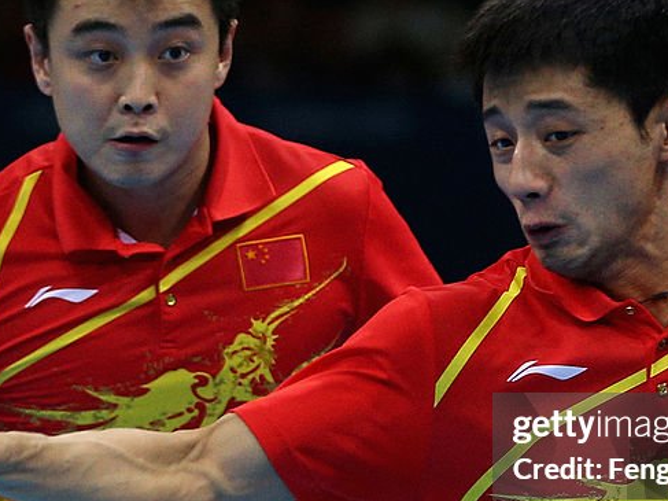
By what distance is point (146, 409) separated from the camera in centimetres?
818

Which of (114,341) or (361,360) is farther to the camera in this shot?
(114,341)

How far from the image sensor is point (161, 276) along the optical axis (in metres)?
8.27

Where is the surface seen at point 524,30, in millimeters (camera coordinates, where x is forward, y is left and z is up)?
(7061, -326, 376)

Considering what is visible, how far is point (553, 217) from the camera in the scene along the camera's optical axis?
701 cm

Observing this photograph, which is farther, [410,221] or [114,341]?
[410,221]

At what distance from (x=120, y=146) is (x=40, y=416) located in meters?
0.58

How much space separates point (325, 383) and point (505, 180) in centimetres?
47

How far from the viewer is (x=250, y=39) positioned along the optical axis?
1740 cm

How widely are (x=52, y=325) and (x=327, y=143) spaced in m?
7.71

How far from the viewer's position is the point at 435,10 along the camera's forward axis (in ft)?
59.4

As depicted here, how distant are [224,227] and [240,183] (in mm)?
124

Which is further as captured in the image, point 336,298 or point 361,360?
point 336,298

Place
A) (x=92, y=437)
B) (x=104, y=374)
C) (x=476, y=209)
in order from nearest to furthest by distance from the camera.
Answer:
(x=92, y=437)
(x=104, y=374)
(x=476, y=209)

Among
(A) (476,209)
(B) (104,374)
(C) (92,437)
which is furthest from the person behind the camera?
(A) (476,209)

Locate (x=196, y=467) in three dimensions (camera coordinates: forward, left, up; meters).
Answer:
(6.83, 0.23, -0.36)

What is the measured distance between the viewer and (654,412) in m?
7.06

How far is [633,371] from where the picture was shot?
708cm

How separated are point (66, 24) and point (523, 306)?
1.47 metres

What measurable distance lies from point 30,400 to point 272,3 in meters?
9.47

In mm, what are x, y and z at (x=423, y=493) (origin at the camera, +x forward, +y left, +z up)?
(7144, -155, -421)

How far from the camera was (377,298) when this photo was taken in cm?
842

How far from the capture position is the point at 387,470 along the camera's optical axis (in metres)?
6.98
